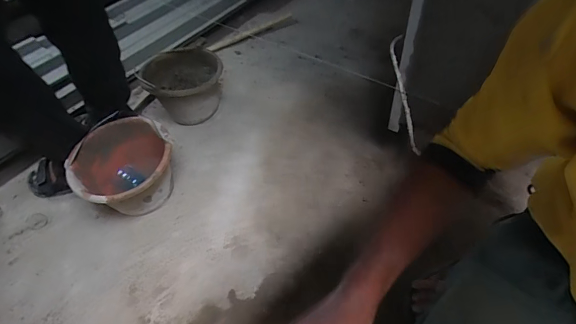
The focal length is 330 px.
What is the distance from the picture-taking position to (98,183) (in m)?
0.798

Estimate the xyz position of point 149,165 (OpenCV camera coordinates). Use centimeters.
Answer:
(-34.4, 0.8, 81.7)

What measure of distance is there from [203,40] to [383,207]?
88.6 cm

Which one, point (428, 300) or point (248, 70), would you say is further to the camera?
point (248, 70)

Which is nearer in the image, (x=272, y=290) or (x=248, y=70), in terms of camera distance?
(x=272, y=290)

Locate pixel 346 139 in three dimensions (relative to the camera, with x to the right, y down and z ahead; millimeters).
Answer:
(166, -64, 933)

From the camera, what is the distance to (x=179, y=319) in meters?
0.660

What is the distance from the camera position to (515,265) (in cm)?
36.8

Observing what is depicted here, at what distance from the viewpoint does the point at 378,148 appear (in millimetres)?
869

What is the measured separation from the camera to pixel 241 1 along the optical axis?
1.201m

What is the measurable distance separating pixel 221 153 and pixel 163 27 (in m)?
0.559

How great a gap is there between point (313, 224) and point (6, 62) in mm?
680

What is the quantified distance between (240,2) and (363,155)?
30.44 inches

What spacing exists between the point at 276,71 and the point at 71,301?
82.7 centimetres

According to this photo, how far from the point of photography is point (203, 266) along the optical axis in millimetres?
732

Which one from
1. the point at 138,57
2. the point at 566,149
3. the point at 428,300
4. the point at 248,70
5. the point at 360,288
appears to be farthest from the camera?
the point at 138,57

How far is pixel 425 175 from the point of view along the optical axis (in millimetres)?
826

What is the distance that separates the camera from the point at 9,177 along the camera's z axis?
35.99 inches

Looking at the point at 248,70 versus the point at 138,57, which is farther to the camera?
the point at 138,57

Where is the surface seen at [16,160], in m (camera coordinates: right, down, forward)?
(-0.743, -0.005, 0.901)

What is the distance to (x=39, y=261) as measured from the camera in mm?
768

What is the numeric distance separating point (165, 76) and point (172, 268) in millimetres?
533

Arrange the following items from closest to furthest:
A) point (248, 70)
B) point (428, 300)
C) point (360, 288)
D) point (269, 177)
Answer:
point (360, 288)
point (428, 300)
point (269, 177)
point (248, 70)
